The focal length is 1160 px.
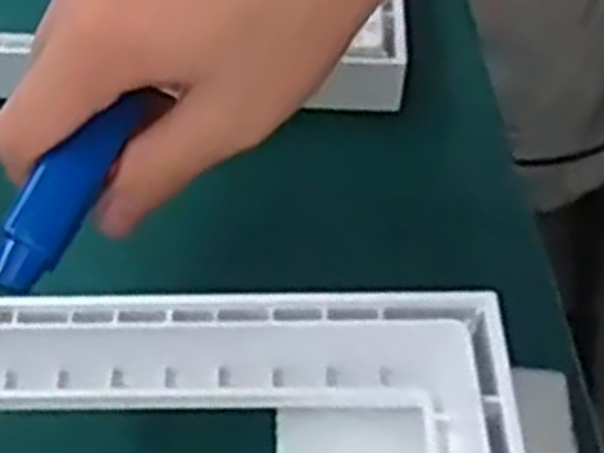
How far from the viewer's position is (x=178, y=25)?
320 mm

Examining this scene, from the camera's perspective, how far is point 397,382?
0.332 metres

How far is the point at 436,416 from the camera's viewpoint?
0.325m

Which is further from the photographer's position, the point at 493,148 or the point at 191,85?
the point at 493,148

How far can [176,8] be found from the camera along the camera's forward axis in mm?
318

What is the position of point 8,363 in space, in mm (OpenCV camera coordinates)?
(-84, 39, 331)

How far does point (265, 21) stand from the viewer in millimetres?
320

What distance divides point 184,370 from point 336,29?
0.344ft

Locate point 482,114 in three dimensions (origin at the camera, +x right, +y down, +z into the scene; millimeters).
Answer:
(70, -44, 456)

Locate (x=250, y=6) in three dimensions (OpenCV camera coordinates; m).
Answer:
(-0.014, -0.061, 0.317)

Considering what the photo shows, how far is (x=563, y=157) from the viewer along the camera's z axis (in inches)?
35.20

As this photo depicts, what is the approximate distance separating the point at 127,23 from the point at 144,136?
36mm

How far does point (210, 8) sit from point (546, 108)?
1.981ft

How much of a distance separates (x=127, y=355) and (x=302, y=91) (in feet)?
0.295

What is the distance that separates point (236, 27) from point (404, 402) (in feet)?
0.374

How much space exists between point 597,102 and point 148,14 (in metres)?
0.625

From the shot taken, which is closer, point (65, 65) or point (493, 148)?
point (65, 65)

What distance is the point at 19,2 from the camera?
526 mm

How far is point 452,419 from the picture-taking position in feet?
1.066

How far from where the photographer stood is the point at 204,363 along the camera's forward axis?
1.084ft
